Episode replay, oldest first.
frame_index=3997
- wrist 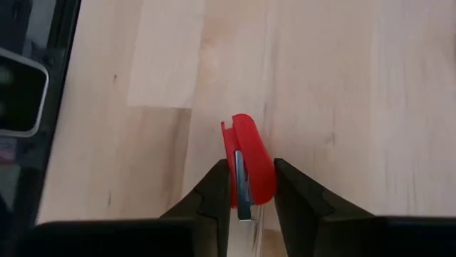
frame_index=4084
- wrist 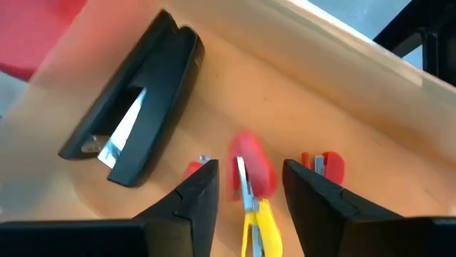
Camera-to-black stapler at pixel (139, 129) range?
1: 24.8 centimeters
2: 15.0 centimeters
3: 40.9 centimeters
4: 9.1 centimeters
2
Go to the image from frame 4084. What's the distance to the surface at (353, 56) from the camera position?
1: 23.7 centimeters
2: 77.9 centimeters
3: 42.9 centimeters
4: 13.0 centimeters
4
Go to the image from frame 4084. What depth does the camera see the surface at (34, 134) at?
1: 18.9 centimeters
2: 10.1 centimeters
1
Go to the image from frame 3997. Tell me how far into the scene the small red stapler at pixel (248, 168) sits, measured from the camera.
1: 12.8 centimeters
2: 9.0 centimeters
2
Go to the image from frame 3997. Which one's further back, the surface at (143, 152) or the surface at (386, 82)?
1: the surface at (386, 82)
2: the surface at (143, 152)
2
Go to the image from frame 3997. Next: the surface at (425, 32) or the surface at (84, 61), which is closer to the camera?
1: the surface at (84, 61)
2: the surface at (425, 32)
2
